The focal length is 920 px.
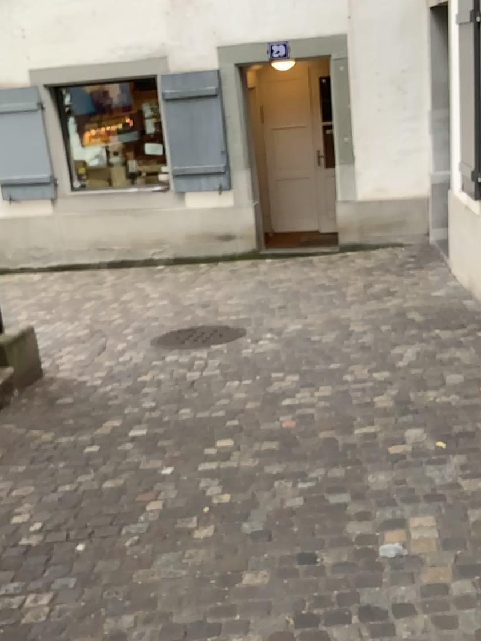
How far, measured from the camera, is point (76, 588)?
3.16 m

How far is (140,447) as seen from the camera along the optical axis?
4.50 metres

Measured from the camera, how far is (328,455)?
4.06 m

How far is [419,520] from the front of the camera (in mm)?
3305

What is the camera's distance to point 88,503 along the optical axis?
12.8ft

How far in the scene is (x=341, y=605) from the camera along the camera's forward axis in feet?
9.19

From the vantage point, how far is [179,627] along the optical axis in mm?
2815

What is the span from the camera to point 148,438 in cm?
461
